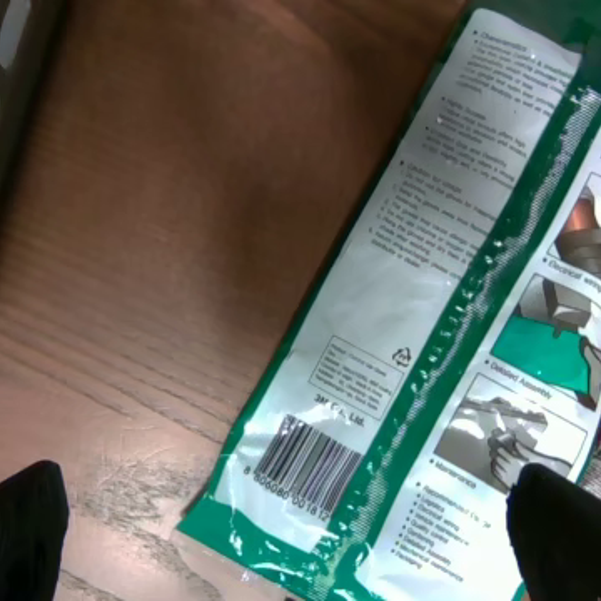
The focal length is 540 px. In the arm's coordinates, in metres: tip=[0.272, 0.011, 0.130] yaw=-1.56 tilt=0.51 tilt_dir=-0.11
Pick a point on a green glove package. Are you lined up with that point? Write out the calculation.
Green glove package: at (590, 116)
Spot straight below the gripper: (256, 402)
Error right in the image ~ 0.136 m
Error up in the image ~ 0.120 m
Image right, in the arm's axes = (cos(yaw), sin(yaw)) = (cos(-1.56), sin(-1.56)) = (0.011, -1.000)
Image up, in the arm's axes = (-sin(yaw), cos(yaw)) = (1.000, 0.011)
Move = error right * image right + error up * image up = 0.136 * (0.011, -1.000) + 0.120 * (1.000, 0.011) = (0.121, -0.135) m
New position = tip + move = (0.272, 0.011) + (0.121, -0.135) = (0.393, -0.124) m
Length of the move = sqrt(0.121**2 + (-0.135)**2) = 0.181 m
Lined up (within 0.02 m)? 0.181 >= 0.02, so no
